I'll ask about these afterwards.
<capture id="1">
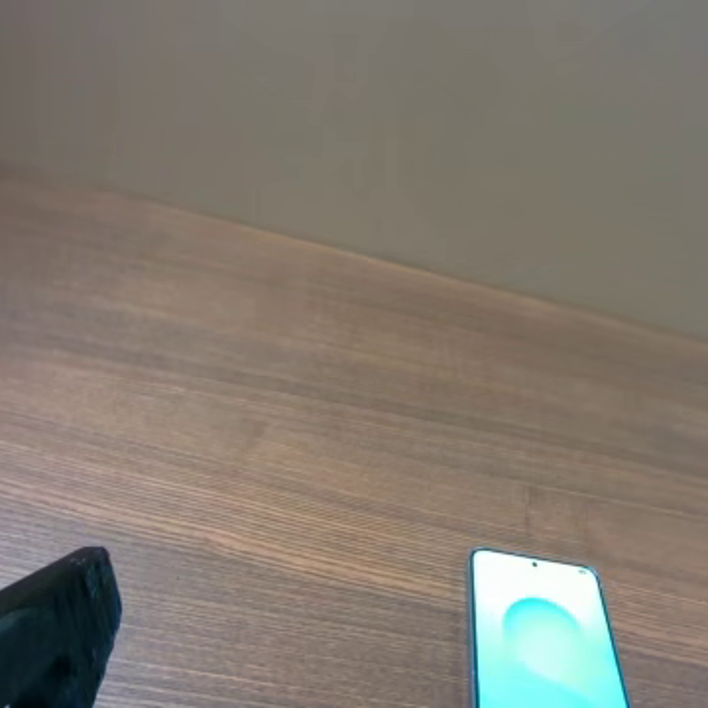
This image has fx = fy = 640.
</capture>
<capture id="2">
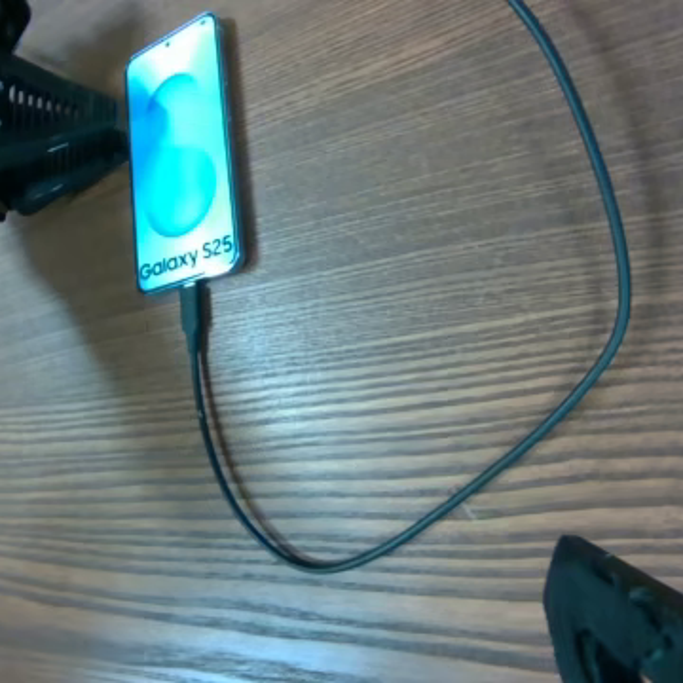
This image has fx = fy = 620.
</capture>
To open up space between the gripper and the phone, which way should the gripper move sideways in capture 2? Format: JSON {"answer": "right"}
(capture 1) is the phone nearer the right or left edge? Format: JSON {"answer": "right"}
